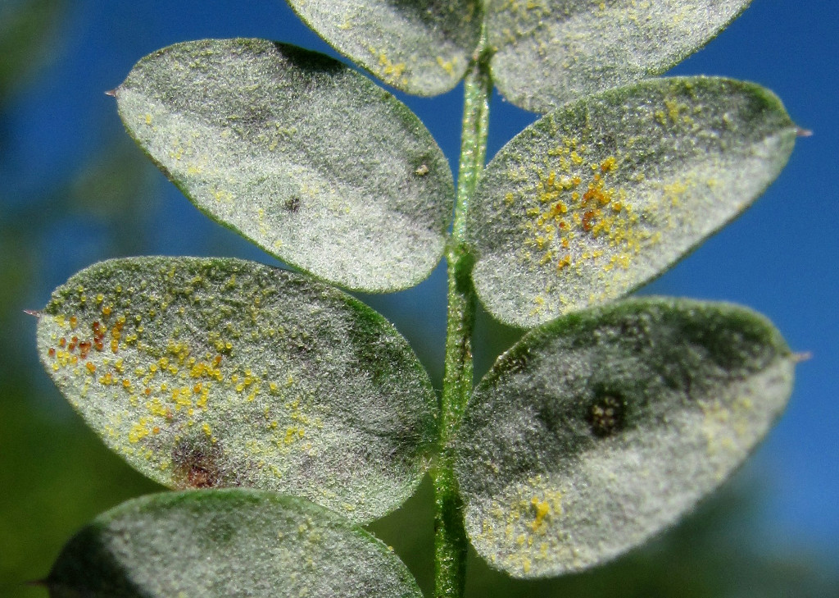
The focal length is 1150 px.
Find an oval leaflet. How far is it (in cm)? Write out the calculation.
Pixel: (242, 379)
Opposite edges: (41, 315), (433, 439)
Size in pixels = sqrt((433 - 41)^2 + (439 - 315)^2) = 411 px
Real size: about 1.5 cm
Depth = focal length * real size / size in pixels = 1150 * 1.5 / 411 = 4.2 cm
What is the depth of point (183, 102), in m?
0.044
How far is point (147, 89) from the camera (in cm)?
4.4
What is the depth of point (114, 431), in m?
0.040
